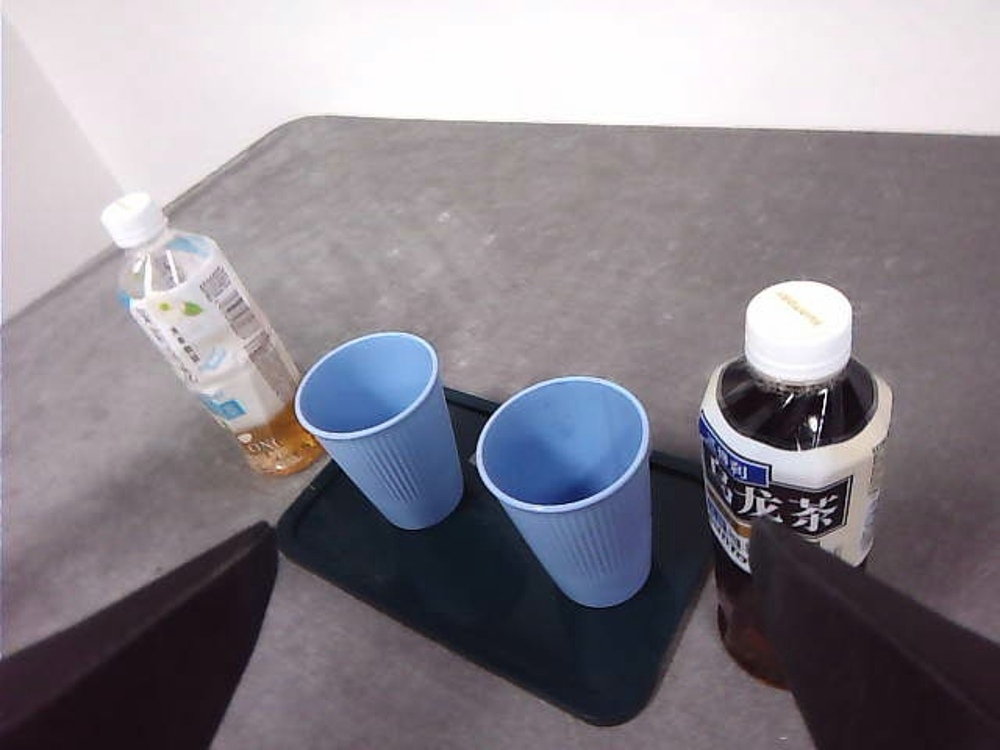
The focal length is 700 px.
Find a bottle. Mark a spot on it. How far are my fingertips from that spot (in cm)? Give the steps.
Where the fingertips would meet: pixel (518, 541), depth ≈ 12.3 cm
Bottle: pixel (182, 289), depth ≈ 40.3 cm
Ahead = object depth - fingertip depth = 40.3 - 12.3 = 28.0 cm
Right of the fingertips ≈ -18.9 cm
Down from the fingertips ≈ -7.7 cm
Straight-line distance = √(ahead² + right² + down²) = √(28.0² + (-18.9)² + (-7.7)²) = 34.6 cm
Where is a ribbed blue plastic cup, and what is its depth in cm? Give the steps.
Pixel: (564, 449)
Edge pixels: (561, 379), (566, 594)
Apparent size = √((566 - 561)² + (594 - 379)²) = 215 px
Physical size ≈ 11.5 cm
Depth = focal length × physical size / apparent size = 700 × 11.5 / 215 = 37.4 cm
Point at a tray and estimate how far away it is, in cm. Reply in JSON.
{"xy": [463, 582], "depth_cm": 40.9}
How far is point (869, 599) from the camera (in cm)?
9.1
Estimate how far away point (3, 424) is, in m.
0.647
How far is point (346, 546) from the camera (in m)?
0.447
